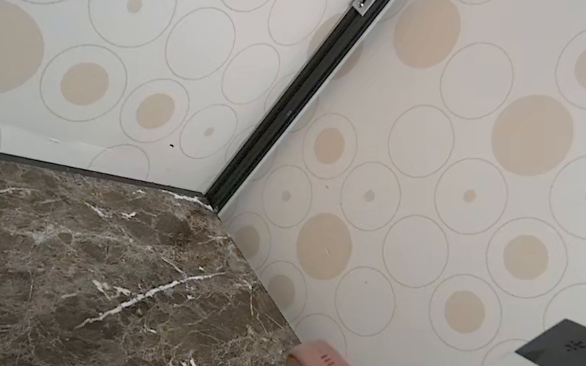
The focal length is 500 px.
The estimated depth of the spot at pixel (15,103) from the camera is 24.3 in.
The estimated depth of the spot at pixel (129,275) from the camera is 23.4 in.
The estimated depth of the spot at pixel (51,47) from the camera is 23.6 in.
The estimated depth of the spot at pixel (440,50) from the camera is 30.6 in.
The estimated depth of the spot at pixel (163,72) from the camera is 27.9 in.
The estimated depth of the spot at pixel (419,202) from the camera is 29.9 in.
